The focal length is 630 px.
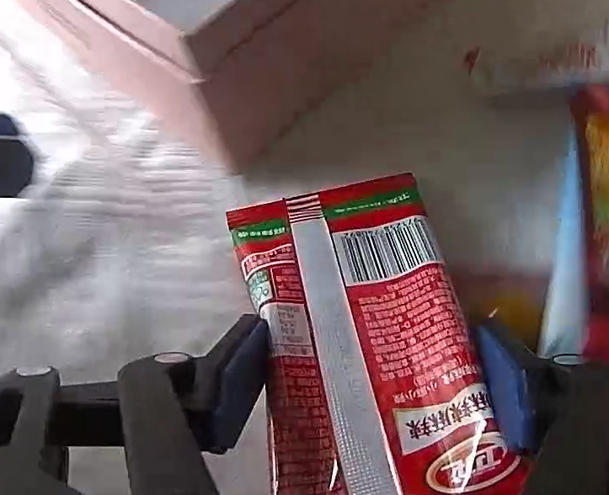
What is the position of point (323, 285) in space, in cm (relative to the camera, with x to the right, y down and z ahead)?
(0.5, 1.0, 16.6)

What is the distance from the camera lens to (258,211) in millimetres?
187

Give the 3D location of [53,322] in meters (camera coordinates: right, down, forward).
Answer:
(-0.082, 0.025, 0.192)

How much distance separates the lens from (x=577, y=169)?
16.1cm

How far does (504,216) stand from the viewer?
198 millimetres

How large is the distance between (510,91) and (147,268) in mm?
144

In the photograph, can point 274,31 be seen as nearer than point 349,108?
Yes

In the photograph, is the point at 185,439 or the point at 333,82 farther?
the point at 333,82

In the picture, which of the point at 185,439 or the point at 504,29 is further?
the point at 504,29

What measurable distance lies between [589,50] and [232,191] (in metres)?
0.145

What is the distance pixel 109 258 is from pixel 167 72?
64 millimetres

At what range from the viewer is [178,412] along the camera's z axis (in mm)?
83

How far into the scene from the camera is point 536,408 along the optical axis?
9.0 centimetres

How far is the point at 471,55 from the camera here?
22.9 cm

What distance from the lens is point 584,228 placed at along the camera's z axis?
150mm

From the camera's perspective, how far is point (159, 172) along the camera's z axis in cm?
21.8

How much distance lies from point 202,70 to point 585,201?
0.113 m

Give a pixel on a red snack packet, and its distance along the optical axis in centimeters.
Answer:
(351,327), 15.8 centimeters
